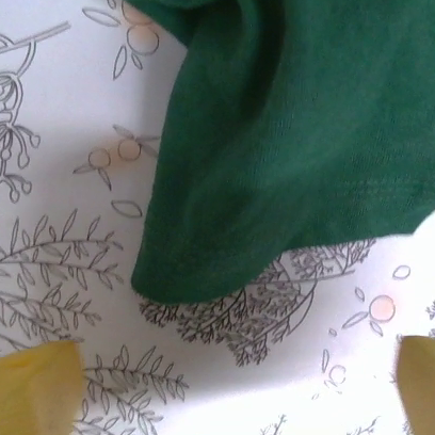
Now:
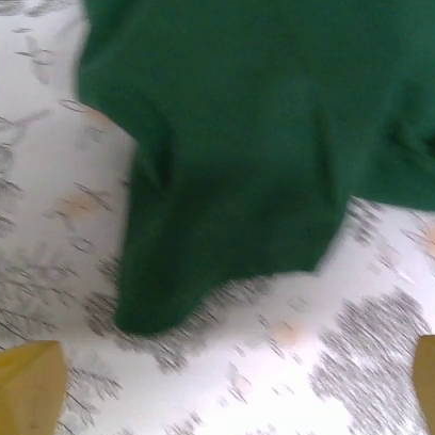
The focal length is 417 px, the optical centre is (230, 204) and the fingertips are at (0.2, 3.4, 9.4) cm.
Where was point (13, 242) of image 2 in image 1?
[32, 208]
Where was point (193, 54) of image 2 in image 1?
out of view
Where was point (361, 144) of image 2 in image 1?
out of view
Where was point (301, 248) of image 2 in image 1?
[404, 205]
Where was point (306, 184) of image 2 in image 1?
out of view
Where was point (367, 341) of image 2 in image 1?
out of view
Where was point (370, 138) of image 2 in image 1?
out of view
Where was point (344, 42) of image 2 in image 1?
out of view
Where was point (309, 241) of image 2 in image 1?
[416, 196]
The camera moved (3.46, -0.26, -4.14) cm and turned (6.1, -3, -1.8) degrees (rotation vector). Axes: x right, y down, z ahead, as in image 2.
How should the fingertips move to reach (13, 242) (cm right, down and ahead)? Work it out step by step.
Match in image 1: (32, 208)
Lens distortion: small
With the camera's turn undone = (32, 208) rotated by (-6.1, 3, 1.8) degrees = (56, 246)
Parallax in x = 56 − 13 = 43 px
Pixels from centre = 56 − 230 = -174 px
Depth = (focal length × move right − pixels from centre × move ahead) ÷ parallax = (417 × 3.46 − (-174) × (-4.14)) ÷ 43 = (1442.82 − 720.36) ÷ 43 = 722.46 ÷ 43 = 16.8 cm
Right of the camera = (x − centre x) × depth ÷ focal length = (13 − 230) × 16.8 ÷ 417 = -8.7 cm
Down from the camera = (y − centre y) × depth ÷ focal length = (242 − 204) × 16.8 ÷ 417 = 1.5 cm
Offset = (right, down, depth) − fingertips = (-8.7, 1.5, 16.8) − (0.2, 3.4, 9.4) = (-8.9, -1.9, 7.4) cm
Between the fingers? no
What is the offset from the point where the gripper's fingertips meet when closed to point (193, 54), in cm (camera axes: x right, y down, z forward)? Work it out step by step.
Match in image 1: out of view, so can't triangulate
Depth by eye ≈ 13.6 cm
Right of the camera = (x − centre x) × depth ÷ focal length = (193 − 230) × 13.6 ÷ 417 = -1.2 cm
Down from the camera = (y − centre y) × depth ÷ focal length = (54 − 204) × 13.6 ÷ 417 = -4.9 cm
Offset = (right, down, depth) − fingertips = (-1.2, -4.9, 13.6) − (0.2, 3.4, 9.4) = (-1.4, -8.3, 4.2) cm
Between the fingers? no
